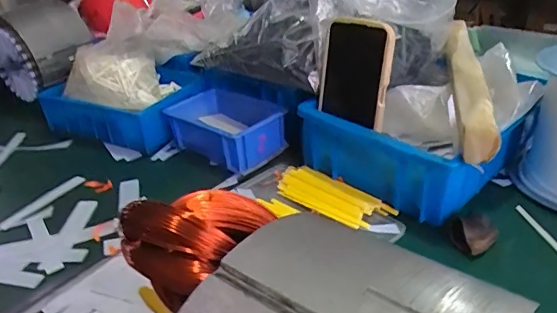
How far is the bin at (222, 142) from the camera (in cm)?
63.5
